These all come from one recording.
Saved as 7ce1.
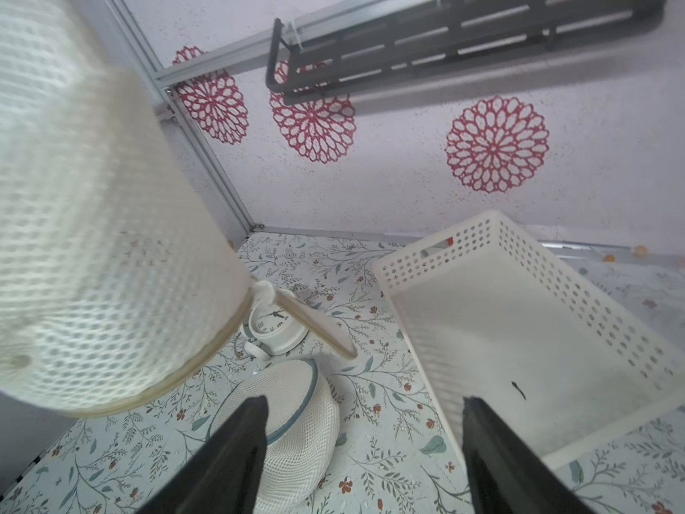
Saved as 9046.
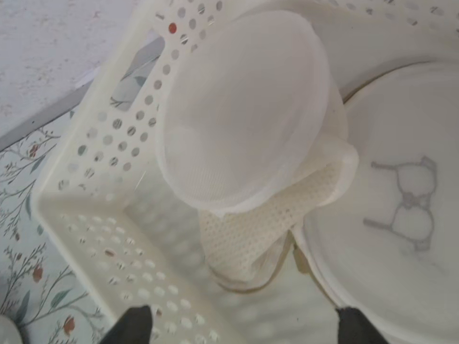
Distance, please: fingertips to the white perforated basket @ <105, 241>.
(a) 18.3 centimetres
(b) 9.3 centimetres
a
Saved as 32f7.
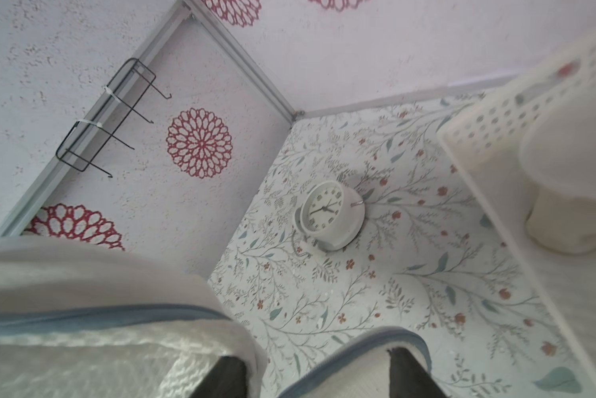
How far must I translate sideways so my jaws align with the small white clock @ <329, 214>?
1.8 centimetres right.
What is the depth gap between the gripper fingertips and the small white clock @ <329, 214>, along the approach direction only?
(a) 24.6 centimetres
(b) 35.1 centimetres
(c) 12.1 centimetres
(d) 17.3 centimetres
b
